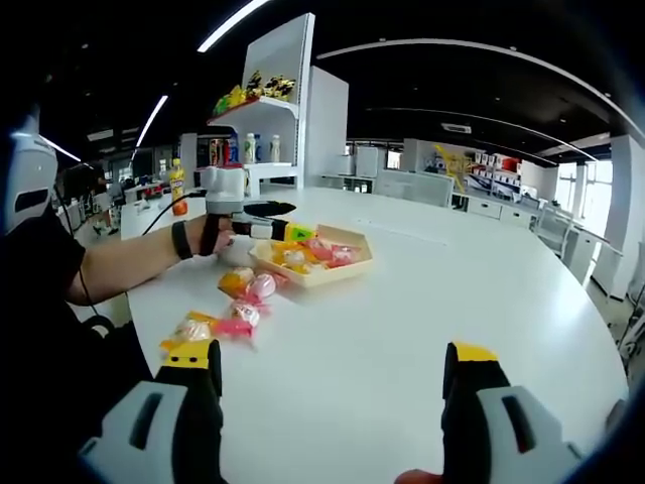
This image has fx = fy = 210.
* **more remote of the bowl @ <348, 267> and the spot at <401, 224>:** The spot at <401, 224>
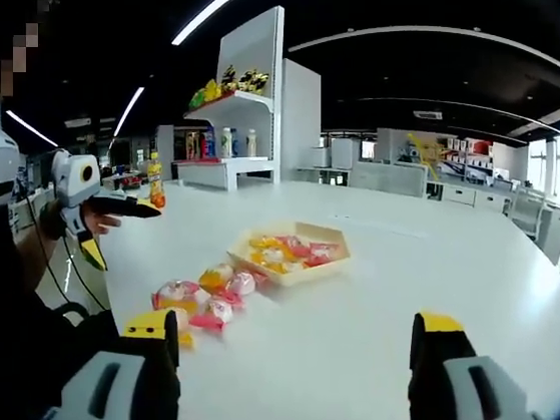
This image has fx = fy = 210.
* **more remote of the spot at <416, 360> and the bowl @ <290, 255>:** The bowl @ <290, 255>
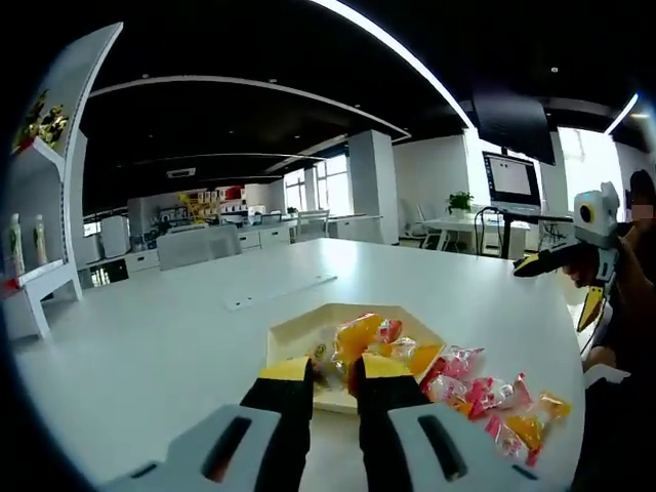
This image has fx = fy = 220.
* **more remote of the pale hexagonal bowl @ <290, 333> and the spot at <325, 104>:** The spot at <325, 104>
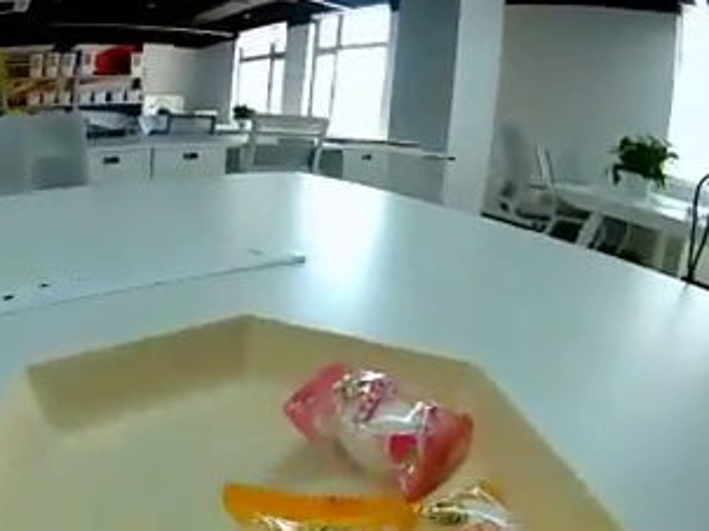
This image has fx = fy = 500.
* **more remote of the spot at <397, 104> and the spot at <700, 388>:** The spot at <397, 104>
